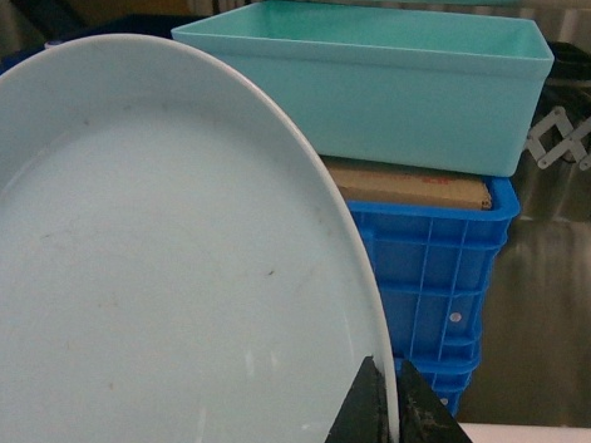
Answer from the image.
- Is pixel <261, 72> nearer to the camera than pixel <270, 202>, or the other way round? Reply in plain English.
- In the comparison between pixel <270, 202> and pixel <261, 72>, the closer to the camera is pixel <270, 202>.
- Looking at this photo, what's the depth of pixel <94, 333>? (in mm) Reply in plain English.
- Pixel <94, 333> has a depth from the camera of 140 millimetres.
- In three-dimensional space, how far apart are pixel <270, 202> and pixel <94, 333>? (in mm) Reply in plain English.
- The distance from pixel <270, 202> to pixel <94, 333> is 63 millimetres.
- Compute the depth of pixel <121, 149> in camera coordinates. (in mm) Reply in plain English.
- From where the picture was taken, pixel <121, 149> is about 147 millimetres away.
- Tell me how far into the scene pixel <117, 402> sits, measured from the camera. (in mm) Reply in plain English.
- Looking through the camera, pixel <117, 402> is about 132 millimetres away.
